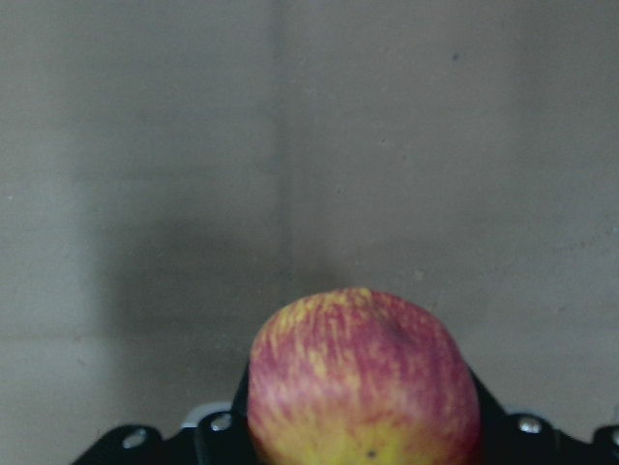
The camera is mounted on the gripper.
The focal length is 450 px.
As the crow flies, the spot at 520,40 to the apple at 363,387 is 0.13 m.
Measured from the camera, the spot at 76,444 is 0.19 m away.
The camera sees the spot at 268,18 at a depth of 0.16 m.
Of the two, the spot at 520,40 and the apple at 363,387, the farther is the spot at 520,40.
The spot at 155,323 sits 0.18 m from the camera.
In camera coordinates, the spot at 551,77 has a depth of 0.16 m.
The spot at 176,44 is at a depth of 0.16 m.
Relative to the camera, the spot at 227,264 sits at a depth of 0.18 m.
